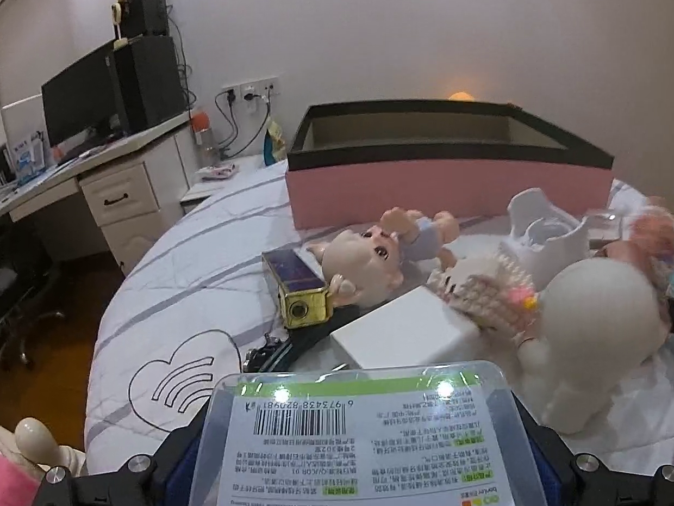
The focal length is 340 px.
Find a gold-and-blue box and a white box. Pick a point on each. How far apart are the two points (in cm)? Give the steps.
Gold-and-blue box: pixel (297, 291), depth ≈ 13.4 cm
White box: pixel (406, 334), depth ≈ 12.5 cm
Gap in the image plane ≈ 4.6 cm
Depth gap = 13.4 - 12.5 = 0.9 cm
Distance = √(gap in the image plane² + depth gap²) = √(4.6² + 0.9²) = 4.7 cm
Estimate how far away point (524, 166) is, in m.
0.211
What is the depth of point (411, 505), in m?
0.064
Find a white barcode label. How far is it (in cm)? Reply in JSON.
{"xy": [368, 465], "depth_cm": 7.3}
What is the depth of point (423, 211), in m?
0.233
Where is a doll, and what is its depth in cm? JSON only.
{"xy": [373, 258], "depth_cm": 15.2}
